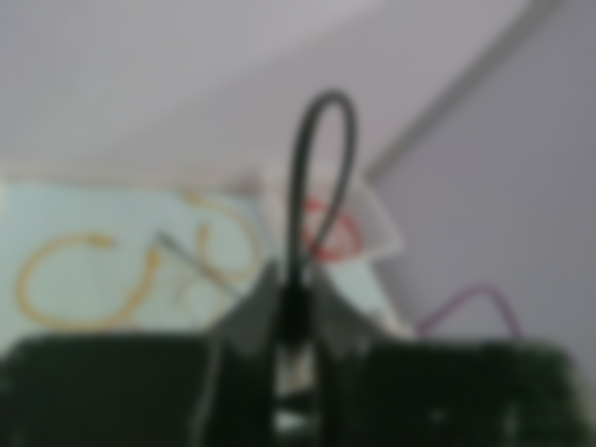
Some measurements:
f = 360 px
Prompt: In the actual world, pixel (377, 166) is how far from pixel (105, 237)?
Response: 28.4 in

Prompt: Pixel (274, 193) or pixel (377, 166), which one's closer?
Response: pixel (274, 193)

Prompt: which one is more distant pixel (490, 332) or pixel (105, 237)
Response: pixel (490, 332)

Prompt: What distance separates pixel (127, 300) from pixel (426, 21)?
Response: 28.8 in

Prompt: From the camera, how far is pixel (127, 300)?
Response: 23.1 in

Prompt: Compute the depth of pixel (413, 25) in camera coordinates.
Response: 26.6 in

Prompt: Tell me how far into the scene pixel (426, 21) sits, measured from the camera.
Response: 26.8 in

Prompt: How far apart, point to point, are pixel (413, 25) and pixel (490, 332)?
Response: 26.3 in

